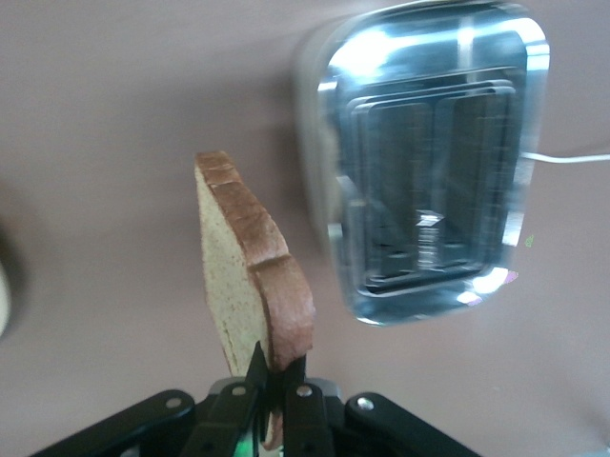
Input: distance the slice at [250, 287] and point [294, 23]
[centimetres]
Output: Roughly 32.8 centimeters
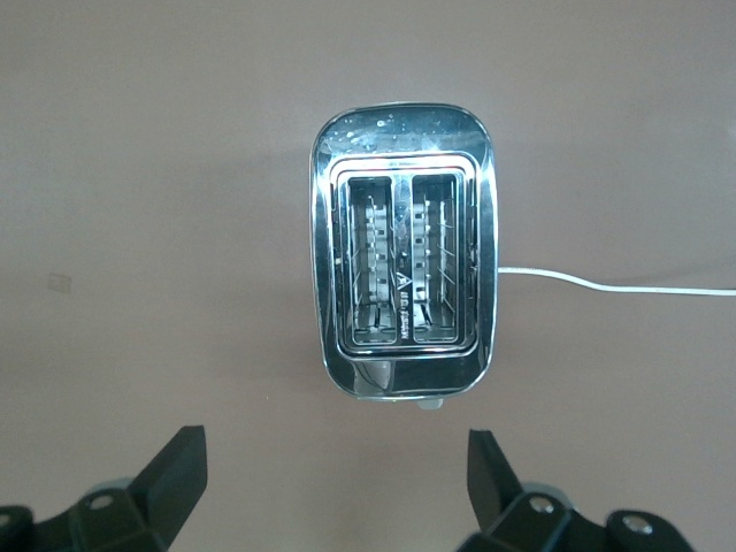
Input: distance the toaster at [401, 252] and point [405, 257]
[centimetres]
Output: Roughly 0.5 centimeters
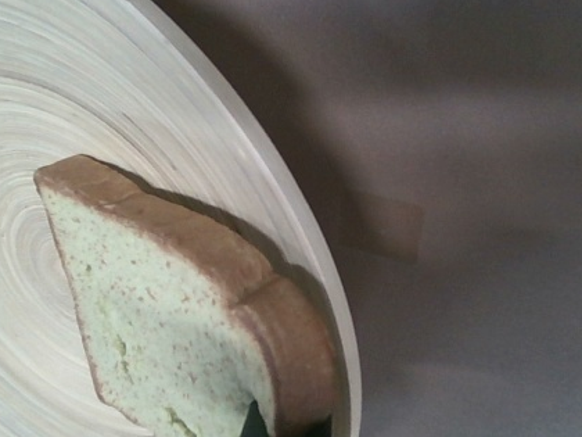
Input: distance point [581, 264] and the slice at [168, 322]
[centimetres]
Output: Roughly 12.8 centimeters
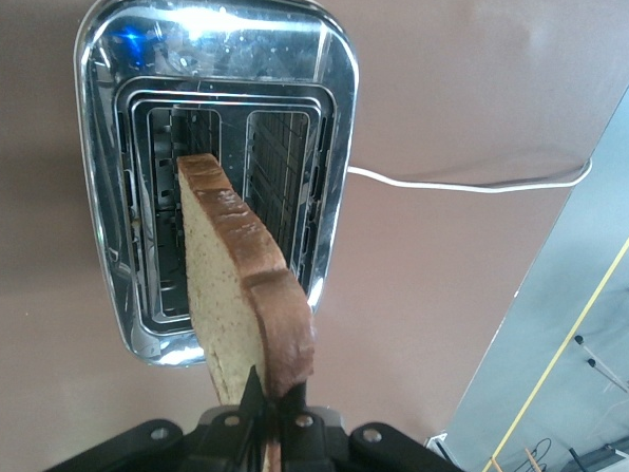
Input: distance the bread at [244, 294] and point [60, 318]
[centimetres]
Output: Roughly 40.1 centimeters
